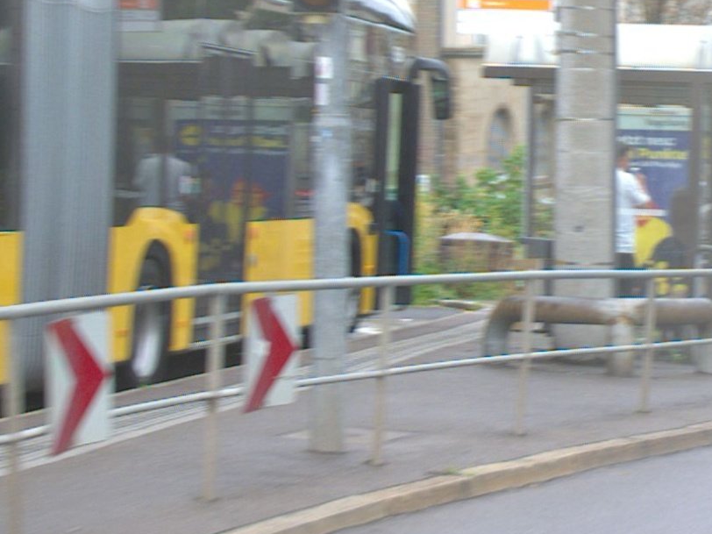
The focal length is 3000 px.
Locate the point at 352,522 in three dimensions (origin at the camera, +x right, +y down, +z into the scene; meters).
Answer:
(-0.01, 1.10, 13.03)

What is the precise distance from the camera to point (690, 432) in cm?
1822

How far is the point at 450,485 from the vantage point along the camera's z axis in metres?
14.6

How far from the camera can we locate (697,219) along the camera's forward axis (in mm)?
28485

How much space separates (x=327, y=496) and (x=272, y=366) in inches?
37.9

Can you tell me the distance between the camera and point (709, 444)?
17.7 metres

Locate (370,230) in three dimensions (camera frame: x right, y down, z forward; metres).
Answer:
(0.12, -0.30, 24.63)

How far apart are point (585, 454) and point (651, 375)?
5165 millimetres

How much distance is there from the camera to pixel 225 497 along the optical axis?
1289 cm

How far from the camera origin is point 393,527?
43.4 feet

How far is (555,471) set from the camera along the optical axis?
603 inches

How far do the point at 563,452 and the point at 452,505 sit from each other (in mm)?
2763

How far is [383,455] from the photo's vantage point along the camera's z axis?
15660mm

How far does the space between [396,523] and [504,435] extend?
3.91m

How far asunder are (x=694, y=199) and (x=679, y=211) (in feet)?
0.59

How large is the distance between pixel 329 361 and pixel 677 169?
15.4 m

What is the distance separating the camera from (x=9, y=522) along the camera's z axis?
1231 cm

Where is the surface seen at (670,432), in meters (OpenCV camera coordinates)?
(1.90, 1.00, 18.19)
